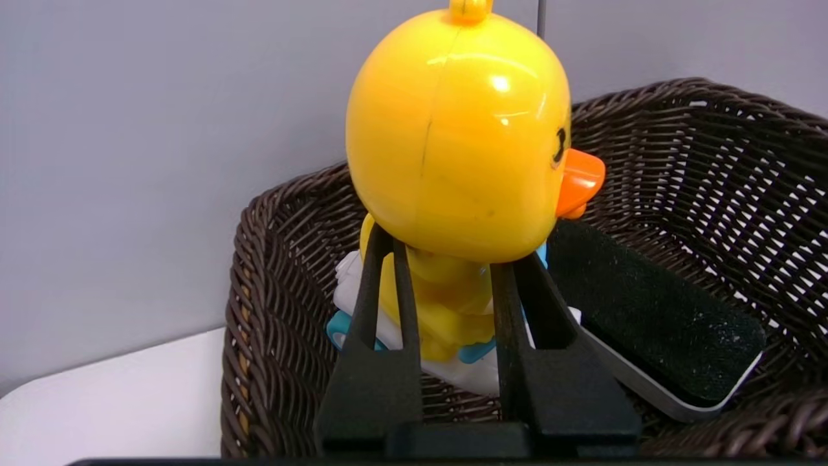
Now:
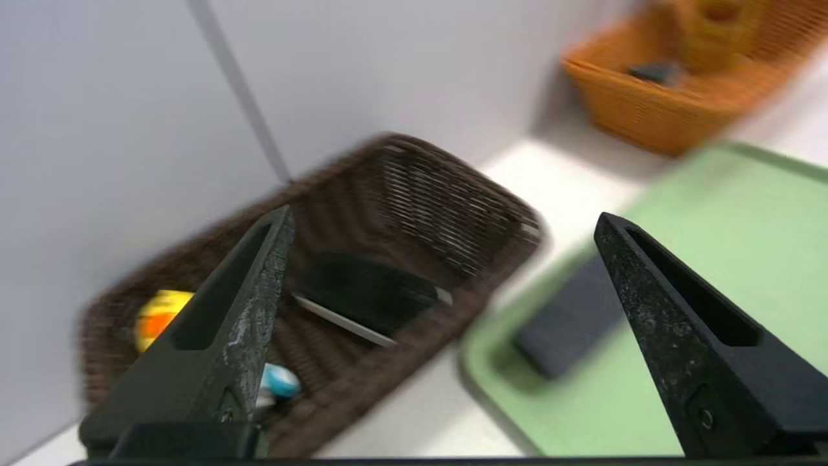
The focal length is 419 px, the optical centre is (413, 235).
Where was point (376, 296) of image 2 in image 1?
[637, 309]
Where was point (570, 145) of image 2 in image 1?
out of view
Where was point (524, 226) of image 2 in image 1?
out of view
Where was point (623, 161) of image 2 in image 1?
out of view
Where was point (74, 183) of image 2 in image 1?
[292, 20]
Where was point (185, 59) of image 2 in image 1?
out of view
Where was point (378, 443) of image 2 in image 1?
out of view
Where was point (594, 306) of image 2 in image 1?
out of view
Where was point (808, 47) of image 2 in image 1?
out of view
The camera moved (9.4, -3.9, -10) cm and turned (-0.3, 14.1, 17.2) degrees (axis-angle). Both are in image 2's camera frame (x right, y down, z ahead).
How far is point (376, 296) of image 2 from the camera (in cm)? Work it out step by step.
In image 1: (637, 309)
Lens distortion: small
With the camera's turn undone = (637, 309) rotated by (0.3, -14.1, -17.2) degrees = (529, 251)
Disparity in x = 529 - 376 = 153 px
Pixels from centre = 529 - 413 = 116 px
Depth = (focal length * move right - pixels from centre * move ahead) / disparity = (419 * 9.4 - 116 * (-10)) / 153 = (3938.6 - (-1160)) / 153 = 5098.6 / 153 = 33.3 cm
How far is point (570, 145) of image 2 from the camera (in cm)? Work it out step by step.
In image 1: out of view, so can't triangulate
Depth ≈ 49.8 cm
